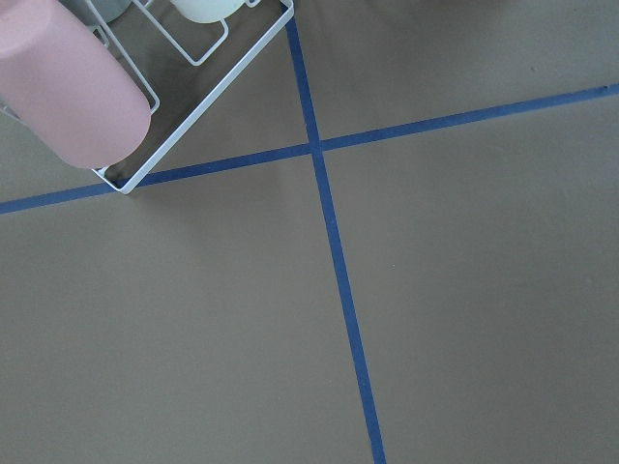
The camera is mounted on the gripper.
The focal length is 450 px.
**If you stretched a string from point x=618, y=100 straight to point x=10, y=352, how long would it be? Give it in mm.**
My estimate is 577 mm.

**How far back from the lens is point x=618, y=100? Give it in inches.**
That's 15.8 in.

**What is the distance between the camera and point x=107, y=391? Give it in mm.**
379 mm or so.

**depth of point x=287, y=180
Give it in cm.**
About 39.7 cm.

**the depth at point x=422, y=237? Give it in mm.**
Depth: 390 mm.

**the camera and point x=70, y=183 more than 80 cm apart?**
No.

